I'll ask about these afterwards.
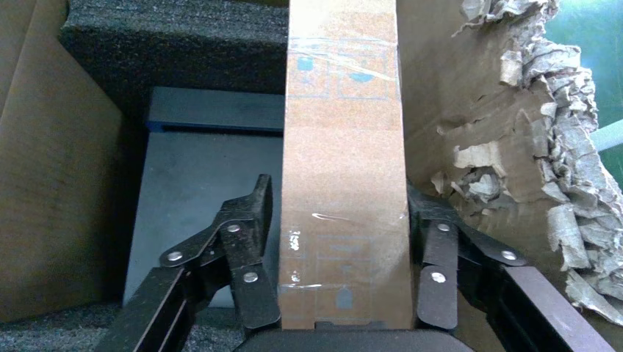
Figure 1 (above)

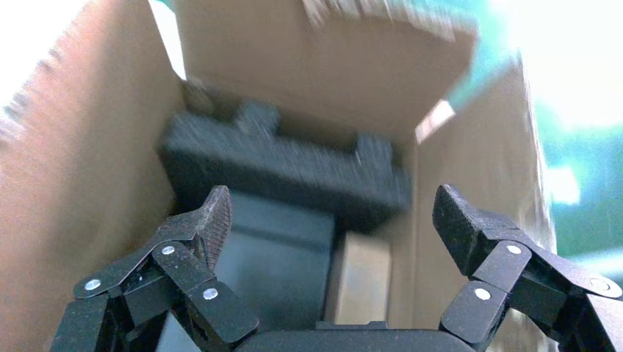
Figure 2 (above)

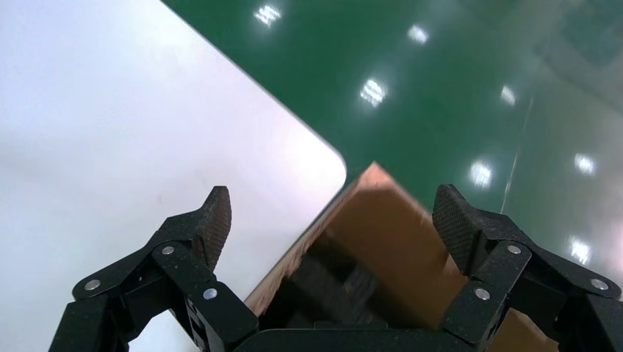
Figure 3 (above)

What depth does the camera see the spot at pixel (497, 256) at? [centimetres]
9.6 cm
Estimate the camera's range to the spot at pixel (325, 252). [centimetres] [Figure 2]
38.1 cm
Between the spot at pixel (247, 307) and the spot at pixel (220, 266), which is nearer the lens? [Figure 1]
the spot at pixel (247, 307)
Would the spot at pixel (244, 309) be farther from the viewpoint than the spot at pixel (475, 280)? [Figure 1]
no
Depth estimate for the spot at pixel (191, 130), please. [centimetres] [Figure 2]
32.5 cm
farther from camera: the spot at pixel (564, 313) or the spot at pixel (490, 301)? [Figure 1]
the spot at pixel (490, 301)
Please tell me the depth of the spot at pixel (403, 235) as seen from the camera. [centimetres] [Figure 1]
12.4 cm
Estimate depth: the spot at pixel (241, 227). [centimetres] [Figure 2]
37.6 cm
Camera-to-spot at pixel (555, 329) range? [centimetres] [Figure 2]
9.4 cm
